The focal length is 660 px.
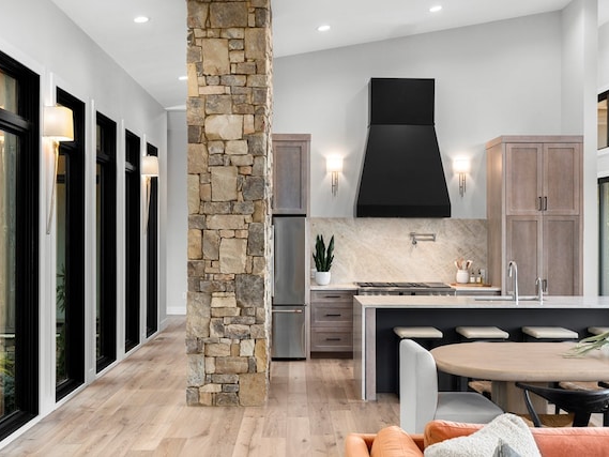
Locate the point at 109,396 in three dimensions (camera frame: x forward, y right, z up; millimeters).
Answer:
(5524, -1632, -1409)

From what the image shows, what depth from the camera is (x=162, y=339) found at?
27.6 ft

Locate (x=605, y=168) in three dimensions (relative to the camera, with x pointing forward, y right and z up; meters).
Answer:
(7.85, 3.62, 0.72)

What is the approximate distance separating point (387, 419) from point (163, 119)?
18.9ft

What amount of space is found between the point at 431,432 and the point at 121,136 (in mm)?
5517

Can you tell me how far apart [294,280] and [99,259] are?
6.72 ft

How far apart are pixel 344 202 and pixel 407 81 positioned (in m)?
1.59

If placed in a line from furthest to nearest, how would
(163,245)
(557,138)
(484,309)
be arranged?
(163,245) → (557,138) → (484,309)

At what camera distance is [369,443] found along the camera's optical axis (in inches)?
90.7

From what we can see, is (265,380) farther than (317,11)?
No

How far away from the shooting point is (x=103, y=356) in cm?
676

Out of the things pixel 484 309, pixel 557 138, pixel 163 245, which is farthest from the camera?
pixel 163 245

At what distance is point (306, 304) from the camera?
23.6 ft

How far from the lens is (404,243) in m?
7.93

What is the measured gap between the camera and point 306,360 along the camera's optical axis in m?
7.20

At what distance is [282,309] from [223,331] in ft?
6.81

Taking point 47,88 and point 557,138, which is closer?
point 47,88

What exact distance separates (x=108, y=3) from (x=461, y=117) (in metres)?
4.49

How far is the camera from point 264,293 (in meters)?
5.17

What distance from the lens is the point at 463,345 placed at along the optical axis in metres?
4.14

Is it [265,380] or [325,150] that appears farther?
[325,150]

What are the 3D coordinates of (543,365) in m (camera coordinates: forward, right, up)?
(3.56, 1.30, -0.75)

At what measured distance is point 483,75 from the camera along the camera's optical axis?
26.1 feet
